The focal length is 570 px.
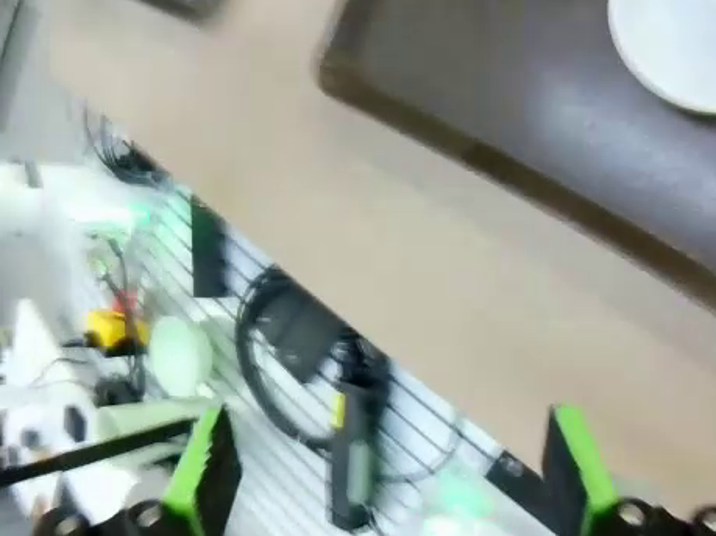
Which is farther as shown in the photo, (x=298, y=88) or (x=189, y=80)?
(x=189, y=80)

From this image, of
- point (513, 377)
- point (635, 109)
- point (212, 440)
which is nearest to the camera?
point (212, 440)

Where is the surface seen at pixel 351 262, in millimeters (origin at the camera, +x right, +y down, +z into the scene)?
(-6, -5, 493)

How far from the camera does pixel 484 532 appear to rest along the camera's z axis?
56.3 cm

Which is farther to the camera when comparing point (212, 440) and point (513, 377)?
point (513, 377)

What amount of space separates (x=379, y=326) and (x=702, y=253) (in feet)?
0.872

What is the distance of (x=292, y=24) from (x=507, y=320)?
0.343 metres

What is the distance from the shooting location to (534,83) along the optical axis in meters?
0.362

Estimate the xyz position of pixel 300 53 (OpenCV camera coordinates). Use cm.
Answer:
(-5.5, -20.3, 51.0)

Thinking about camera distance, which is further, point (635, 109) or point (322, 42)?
point (322, 42)

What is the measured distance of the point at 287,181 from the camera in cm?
54.1

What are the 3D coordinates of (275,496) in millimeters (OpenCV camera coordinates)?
(-124, 343, 802)

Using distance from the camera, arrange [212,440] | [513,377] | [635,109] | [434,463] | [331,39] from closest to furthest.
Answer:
[212,440] → [635,109] → [513,377] → [331,39] → [434,463]

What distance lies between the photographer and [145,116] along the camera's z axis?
0.717 m

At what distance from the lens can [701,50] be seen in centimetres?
26.6

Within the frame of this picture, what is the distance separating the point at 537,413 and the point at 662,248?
0.485ft

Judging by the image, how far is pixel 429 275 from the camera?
1.441 ft

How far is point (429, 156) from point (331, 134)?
108mm

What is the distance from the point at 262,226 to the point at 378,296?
159 millimetres

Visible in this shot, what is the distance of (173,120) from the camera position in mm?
671

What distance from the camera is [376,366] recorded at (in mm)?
655

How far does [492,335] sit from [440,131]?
6.18 inches

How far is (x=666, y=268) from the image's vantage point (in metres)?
0.308
